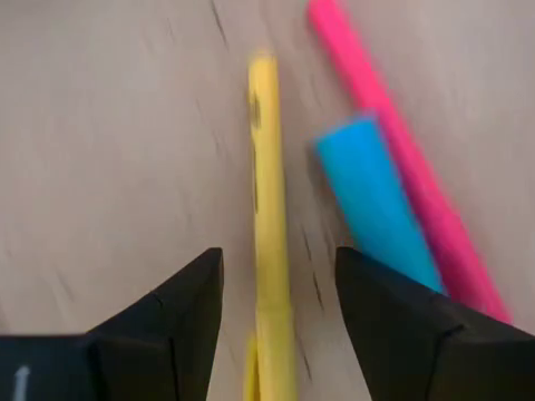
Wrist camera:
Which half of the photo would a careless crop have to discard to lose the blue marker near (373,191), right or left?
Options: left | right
right
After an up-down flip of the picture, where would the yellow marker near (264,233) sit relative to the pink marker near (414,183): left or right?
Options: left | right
left
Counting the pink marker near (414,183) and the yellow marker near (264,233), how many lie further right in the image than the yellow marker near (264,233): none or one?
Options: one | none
one
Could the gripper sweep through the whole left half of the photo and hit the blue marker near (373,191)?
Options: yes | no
no
